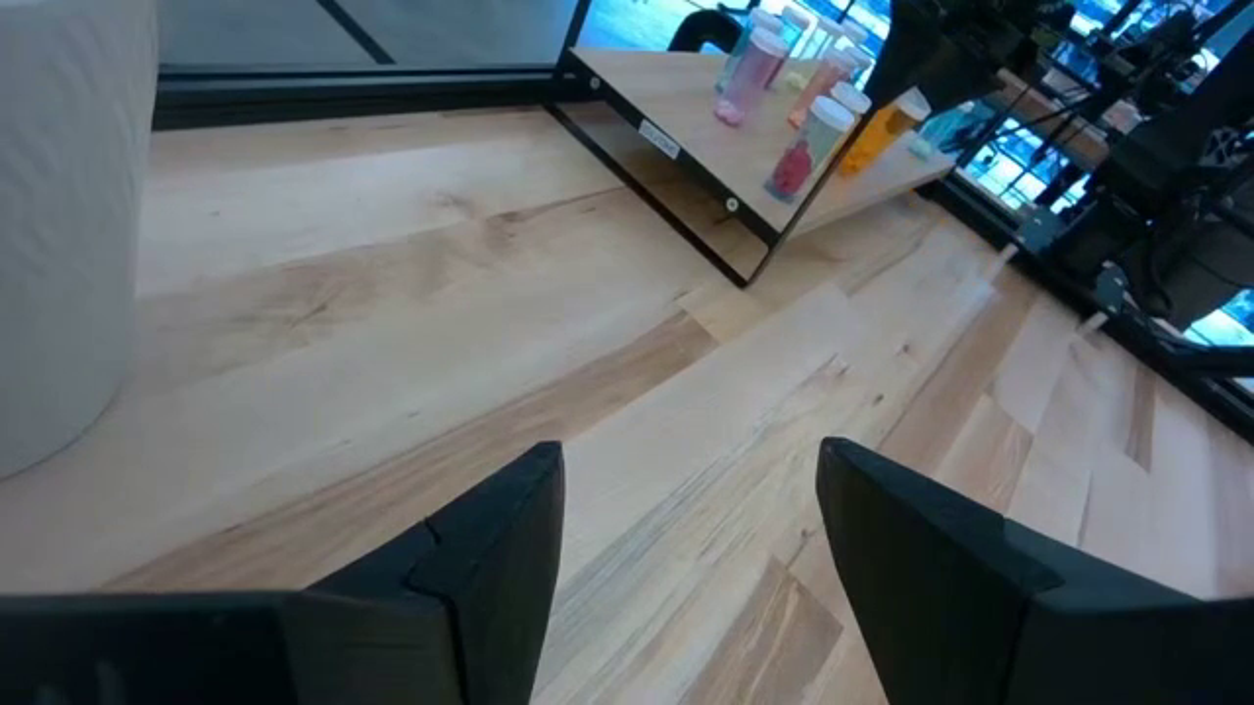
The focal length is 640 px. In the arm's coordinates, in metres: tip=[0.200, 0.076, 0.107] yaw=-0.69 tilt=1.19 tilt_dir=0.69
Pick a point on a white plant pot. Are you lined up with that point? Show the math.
White plant pot: at (75, 42)
Spot straight below the gripper: (490, 696)
Gap right in the image ≈ -0.122 m
Gap up in the image ≈ 0.055 m
Image right, in the arm's axes = (cos(yaw), sin(yaw)) = (cos(-0.69), sin(-0.69)) = (0.771, -0.637)
Image up, in the arm's axes = (-sin(yaw), cos(yaw)) = (0.637, 0.771)
Move = gap right × image right + gap up × image up = -0.122 × (0.771, -0.637) + 0.055 × (0.637, 0.771) = (-0.059, 0.120) m
New position = tip + move = (0.200, 0.076) + (-0.059, 0.120) = (0.141, 0.196) m
Length of the move = √((-0.059)² + 0.120²) = 0.134 m
Lined up (within 0.02 m)? 0.134 ≥ 0.02, so no
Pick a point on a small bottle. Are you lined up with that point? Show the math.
Small bottle: at (829, 120)
Spot straight below the gripper: (490, 696)
Gap right in the image ≈ 0.123 m
Gap up in the image ≈ 0.296 m
Image right, in the arm's axes = (cos(yaw), sin(yaw)) = (cos(-0.69), sin(-0.69)) = (0.771, -0.637)
Image up, in the arm's axes = (-sin(yaw), cos(yaw)) = (0.637, 0.771)
Move = gap right × image right + gap up × image up = 0.123 × (0.771, -0.637) + 0.296 × (0.637, 0.771) = (0.283, 0.150) m
New position = tip + move = (0.200, 0.076) + (0.283, 0.150) = (0.483, 0.226) m
Length of the move = √(0.283² + 0.150²) = 0.320 m
Lined up (within 0.02 m)? 0.320 ≥ 0.02, so no
